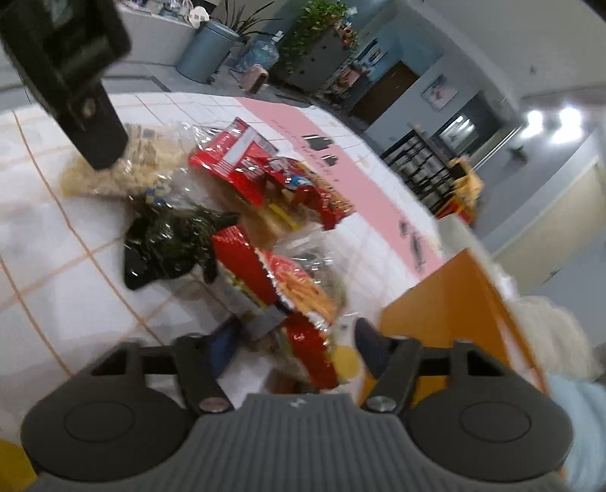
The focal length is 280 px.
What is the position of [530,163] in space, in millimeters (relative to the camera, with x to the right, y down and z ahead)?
(2617, -1045, 2308)

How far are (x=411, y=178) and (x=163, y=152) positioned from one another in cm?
443.3

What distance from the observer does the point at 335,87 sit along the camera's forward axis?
15.115ft

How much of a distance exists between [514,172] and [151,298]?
3666 mm

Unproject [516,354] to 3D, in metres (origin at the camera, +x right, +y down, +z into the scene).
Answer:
(0.260, 0.119, 0.253)

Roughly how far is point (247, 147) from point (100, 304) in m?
0.176

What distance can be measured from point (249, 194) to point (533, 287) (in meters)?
3.105

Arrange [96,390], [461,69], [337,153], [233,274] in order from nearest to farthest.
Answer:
[96,390], [233,274], [337,153], [461,69]

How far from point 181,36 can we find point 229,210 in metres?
1.783

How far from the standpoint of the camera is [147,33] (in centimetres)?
102.2

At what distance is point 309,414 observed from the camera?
0.052 m

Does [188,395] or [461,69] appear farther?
[461,69]

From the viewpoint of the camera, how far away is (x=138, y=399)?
5.1 cm

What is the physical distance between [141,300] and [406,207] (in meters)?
0.764

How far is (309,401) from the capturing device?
0.184 feet

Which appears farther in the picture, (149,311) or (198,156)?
(198,156)

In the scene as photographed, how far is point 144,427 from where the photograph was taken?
0.044 m

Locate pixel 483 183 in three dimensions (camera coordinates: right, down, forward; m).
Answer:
(2.426, -0.946, 3.109)

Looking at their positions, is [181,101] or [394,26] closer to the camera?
[181,101]

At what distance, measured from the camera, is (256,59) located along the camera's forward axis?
2.129 m

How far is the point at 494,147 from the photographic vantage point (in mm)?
3653

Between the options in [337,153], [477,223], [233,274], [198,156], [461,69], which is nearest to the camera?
[233,274]

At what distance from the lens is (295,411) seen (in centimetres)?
5.3
